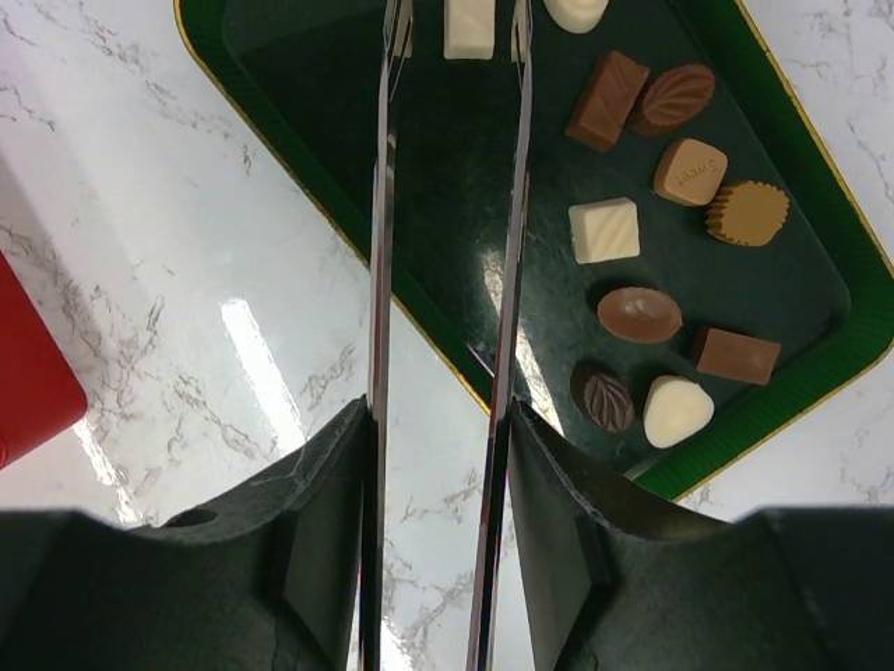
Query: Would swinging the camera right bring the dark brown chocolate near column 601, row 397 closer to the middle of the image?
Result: yes
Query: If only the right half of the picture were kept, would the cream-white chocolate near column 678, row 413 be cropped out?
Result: no
